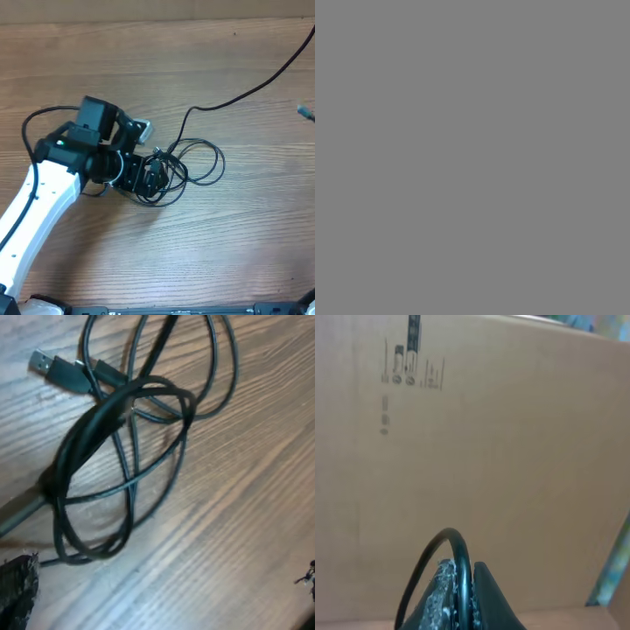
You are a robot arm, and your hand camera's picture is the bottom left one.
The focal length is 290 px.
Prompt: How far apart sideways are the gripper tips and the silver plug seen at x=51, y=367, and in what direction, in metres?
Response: From here, 0.09 metres left.

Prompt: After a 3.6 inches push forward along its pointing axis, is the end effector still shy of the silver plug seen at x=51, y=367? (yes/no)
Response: yes

